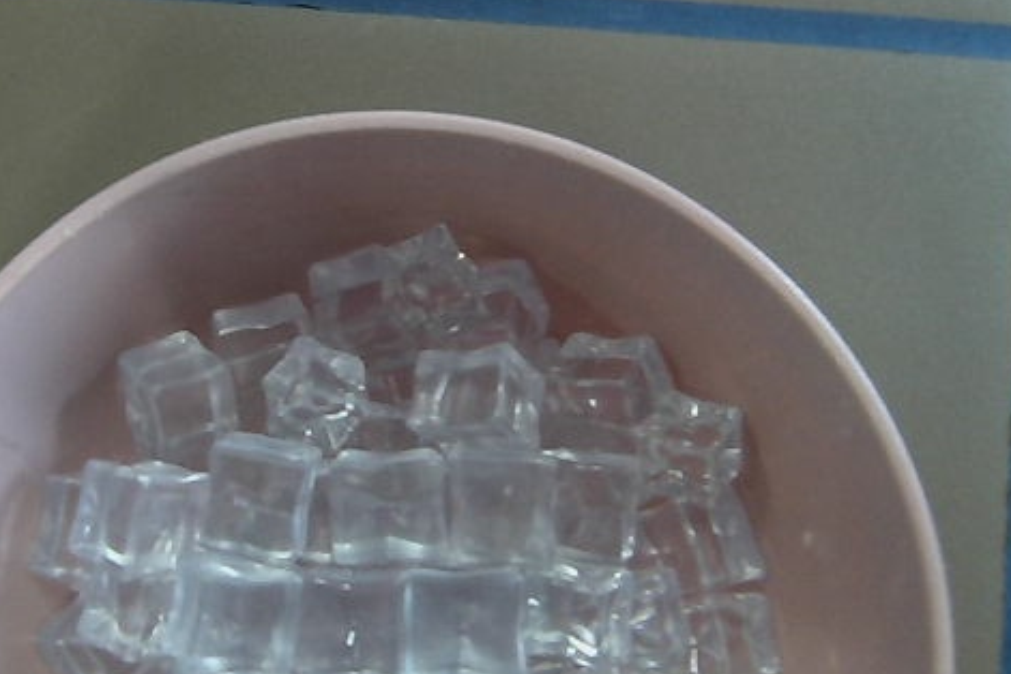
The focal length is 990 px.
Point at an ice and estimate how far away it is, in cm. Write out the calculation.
Pixel: (179, 385)
Opposite edges: (169, 335), (191, 468)
Size in the image = sqrt((191 - 169)^2 + (468 - 335)^2) = 135 px
Real size: about 3.3 cm
Distance from the camera = focal length * real size / size in the image = 990 * 3.3 / 135 = 24.2 cm
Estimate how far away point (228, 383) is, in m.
0.233
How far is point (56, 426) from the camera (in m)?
0.230
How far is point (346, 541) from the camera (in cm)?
21.8
